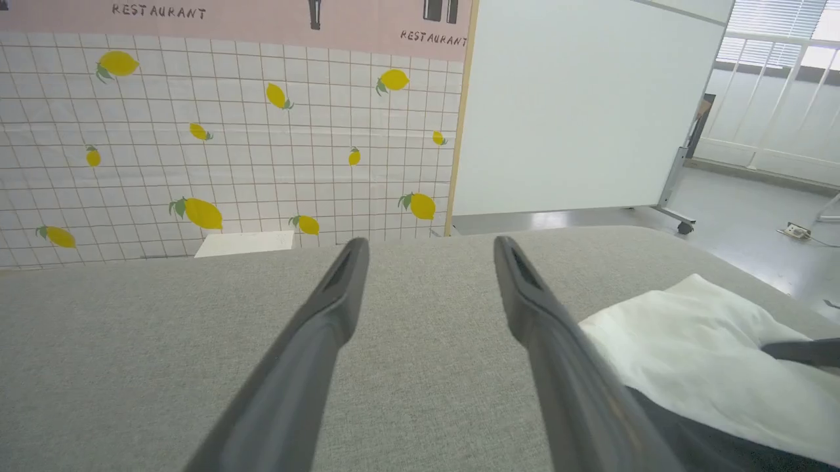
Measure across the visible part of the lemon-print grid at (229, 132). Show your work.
Real size ≈ 47.5 cm
Opposite edges: (227, 232), (231, 41)
Size in pixels = √((231 - 227)² + (232 - 41)²) = 191 px
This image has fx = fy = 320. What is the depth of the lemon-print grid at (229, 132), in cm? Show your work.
Distance from the camera = focal length · real size / size in pixels = 320 · 47.5 / 191 = 79.6 cm
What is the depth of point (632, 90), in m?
1.22
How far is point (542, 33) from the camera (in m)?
1.04
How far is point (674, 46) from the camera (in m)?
1.18
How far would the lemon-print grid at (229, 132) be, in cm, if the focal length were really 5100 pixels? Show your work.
Distance from the camera = focal length · real size / size in pixels = 5100 · 47.5 / 191 = 1268.3 cm
